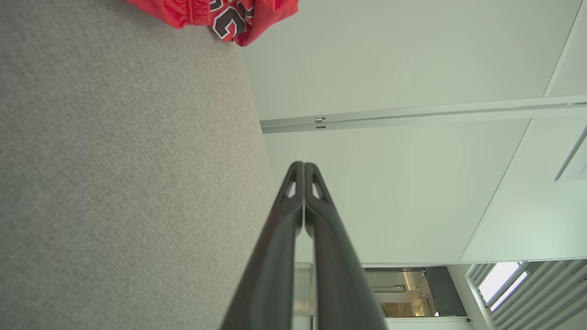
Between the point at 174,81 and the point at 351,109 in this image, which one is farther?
the point at 351,109

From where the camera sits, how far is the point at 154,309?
0.171m

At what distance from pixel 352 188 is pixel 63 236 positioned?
36.81 inches

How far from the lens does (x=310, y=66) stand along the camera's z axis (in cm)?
67.1

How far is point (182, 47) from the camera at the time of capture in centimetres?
20.3

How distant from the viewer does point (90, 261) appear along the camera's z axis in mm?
127

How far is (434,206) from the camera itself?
989 millimetres

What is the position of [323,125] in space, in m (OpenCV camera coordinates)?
(0.111, -0.117, 0.796)

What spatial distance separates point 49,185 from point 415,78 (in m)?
0.791

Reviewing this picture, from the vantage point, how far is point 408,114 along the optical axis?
2.435ft

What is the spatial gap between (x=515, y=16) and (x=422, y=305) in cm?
370.8

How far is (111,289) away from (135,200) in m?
0.058

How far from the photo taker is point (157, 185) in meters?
0.172

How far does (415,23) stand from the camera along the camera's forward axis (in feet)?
1.911

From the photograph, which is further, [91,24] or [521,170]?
[521,170]

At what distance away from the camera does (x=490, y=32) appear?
0.573 metres

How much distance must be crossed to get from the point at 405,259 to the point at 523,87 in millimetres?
999

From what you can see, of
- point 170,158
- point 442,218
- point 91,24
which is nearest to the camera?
point 91,24

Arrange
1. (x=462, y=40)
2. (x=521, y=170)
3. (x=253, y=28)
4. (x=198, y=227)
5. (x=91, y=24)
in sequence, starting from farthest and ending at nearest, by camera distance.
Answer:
1. (x=521, y=170)
2. (x=462, y=40)
3. (x=253, y=28)
4. (x=198, y=227)
5. (x=91, y=24)

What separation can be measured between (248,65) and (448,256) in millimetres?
1416

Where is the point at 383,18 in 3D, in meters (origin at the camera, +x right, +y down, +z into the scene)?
(0.244, -0.372, 0.582)

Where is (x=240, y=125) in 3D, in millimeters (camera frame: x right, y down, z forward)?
(-76, -48, 331)

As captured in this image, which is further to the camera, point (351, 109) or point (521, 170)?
point (521, 170)
